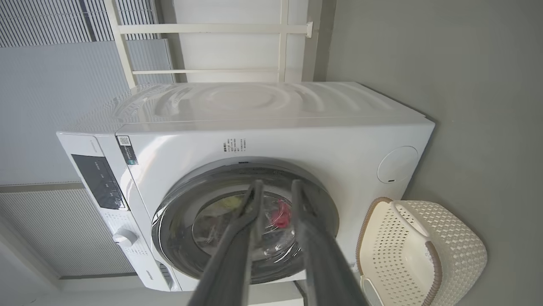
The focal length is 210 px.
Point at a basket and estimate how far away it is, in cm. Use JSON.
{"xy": [462, 237], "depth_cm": 36.3}
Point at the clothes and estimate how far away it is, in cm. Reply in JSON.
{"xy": [280, 217], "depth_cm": 62.7}
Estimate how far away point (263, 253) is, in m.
0.620
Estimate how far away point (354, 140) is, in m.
0.429
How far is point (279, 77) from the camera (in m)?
1.063
